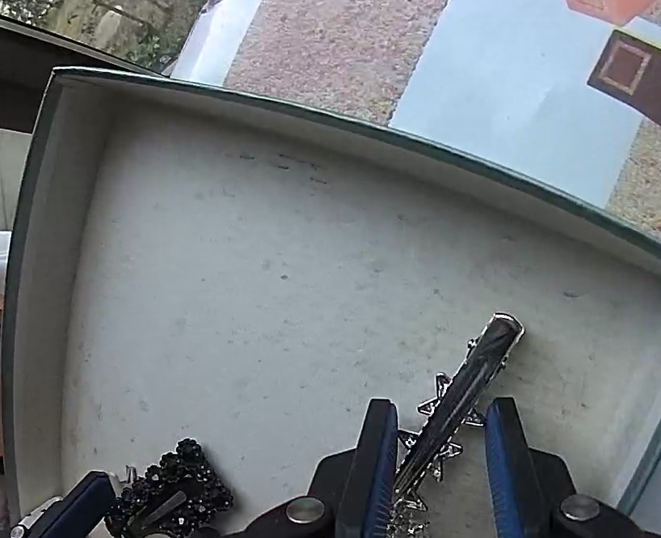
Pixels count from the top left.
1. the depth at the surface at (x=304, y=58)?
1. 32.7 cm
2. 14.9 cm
2
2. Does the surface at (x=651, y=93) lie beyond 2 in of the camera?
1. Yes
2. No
1
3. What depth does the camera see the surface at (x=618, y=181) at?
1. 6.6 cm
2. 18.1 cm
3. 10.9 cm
3
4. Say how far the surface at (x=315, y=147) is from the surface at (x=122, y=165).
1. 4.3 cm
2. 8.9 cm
2
